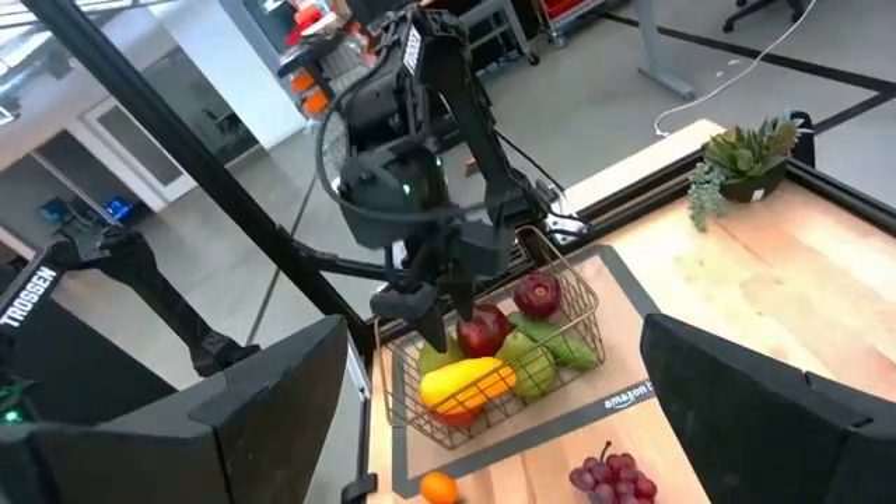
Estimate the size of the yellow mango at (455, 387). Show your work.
True size ~ 11.1 cm
Edge pixels: (422, 398), (512, 371)
Size in pixels = sqrt((512 - 422)**2 + (398 - 371)**2) = 94 px
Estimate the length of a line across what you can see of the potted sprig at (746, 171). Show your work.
True size ~ 10.8 cm
Edge pixels: (725, 132), (761, 198)
Size in pixels = sqrt((761 - 725)**2 + (198 - 132)**2) = 75 px
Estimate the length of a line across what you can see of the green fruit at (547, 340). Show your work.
True size ~ 14.2 cm
Edge pixels: (508, 318), (594, 366)
Size in pixels = sqrt((594 - 508)**2 + (366 - 318)**2) = 98 px
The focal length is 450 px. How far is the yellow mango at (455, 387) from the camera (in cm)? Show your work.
Depth = focal length * true size / size in pixels = 450 * 11.1 / 94 = 53.1 cm
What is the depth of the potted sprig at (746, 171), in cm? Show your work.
Depth = focal length * true size / size in pixels = 450 * 10.8 / 75 = 64.8 cm
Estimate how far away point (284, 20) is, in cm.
490.5
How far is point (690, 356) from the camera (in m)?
0.087
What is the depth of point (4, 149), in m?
4.449
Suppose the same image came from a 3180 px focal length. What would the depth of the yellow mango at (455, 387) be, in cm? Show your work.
Depth = focal length * true size / size in pixels = 3180 * 11.1 / 94 = 375.5 cm
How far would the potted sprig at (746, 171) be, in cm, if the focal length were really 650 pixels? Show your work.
Depth = focal length * true size / size in pixels = 650 * 10.8 / 75 = 93.6 cm
